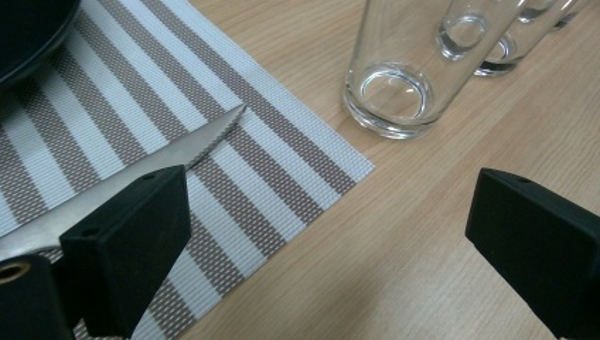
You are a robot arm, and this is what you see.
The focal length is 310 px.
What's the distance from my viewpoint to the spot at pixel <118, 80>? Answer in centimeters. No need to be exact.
17

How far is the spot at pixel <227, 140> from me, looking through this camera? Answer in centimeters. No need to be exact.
16

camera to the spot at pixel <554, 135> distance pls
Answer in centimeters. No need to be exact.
18

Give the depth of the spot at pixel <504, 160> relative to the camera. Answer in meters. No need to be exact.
0.17

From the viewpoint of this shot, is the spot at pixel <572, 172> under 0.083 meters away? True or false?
False.

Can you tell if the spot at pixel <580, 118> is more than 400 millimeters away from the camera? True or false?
False.

